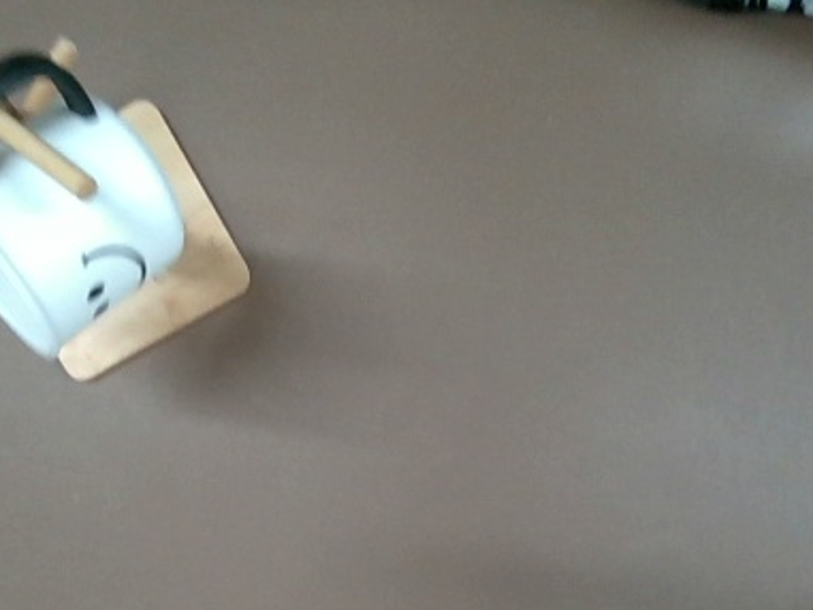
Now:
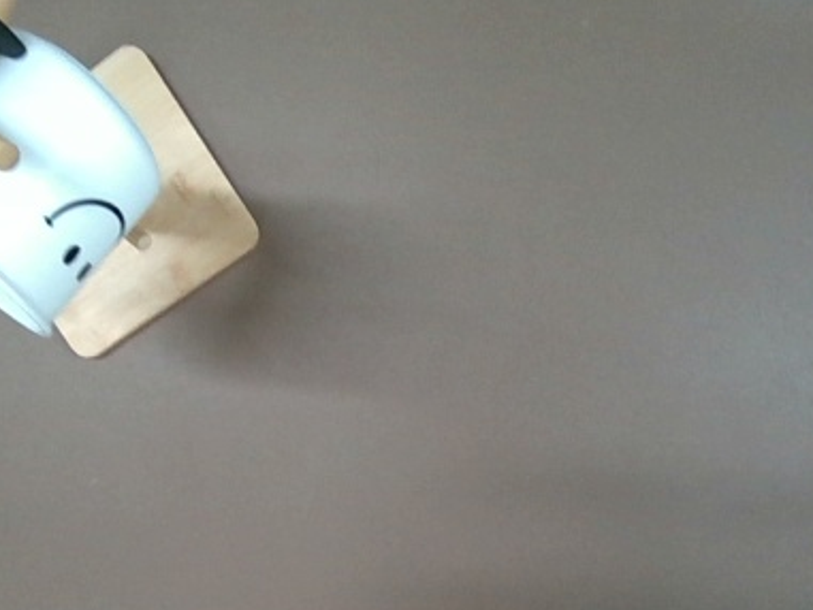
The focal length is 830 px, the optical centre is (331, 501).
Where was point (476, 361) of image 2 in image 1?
[441, 408]
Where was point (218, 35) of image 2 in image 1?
[225, 100]
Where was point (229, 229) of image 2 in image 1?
[223, 272]
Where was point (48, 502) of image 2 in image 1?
[28, 515]
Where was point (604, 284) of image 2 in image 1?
[557, 348]
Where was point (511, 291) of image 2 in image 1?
[474, 347]
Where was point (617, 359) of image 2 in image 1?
[565, 415]
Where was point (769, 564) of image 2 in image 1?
[692, 607]
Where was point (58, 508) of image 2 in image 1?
[38, 521]
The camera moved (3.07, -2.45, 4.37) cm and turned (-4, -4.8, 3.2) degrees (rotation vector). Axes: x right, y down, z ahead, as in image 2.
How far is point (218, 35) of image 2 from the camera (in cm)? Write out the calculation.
Same point in image 1: (225, 100)
Lens distortion: small
Corrected for the turn = (225, 100) rotated by (4, 4.8, -3.2) degrees = (268, 35)
Parallax in x = 268 - 218 = 50 px
Pixels from centre = 268 - 331 = -63 px
Depth = (focal length * move right - pixels from centre * move ahead) / parallax = (830 * 3.07 - (-63) * 4.37) / 50 = (2548.1 - (-275.31)) / 50 = 2823.41 / 50 = 56.5 cm
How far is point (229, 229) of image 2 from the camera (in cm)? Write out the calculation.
Same point in image 1: (223, 272)
Lens distortion: small
Corrected for the turn = (223, 272) rotated by (4, 4.8, -3.2) degrees = (277, 215)
Parallax in x = 277 - 229 = 48 px
Pixels from centre = 277 - 331 = -54 px
Depth = (focal length * move right - pixels from centre * move ahead) / parallax = (830 * 3.07 - (-54) * 4.37) / 48 = (2548.1 - (-235.98)) / 48 = 2784.08 / 48 = 58.0 cm
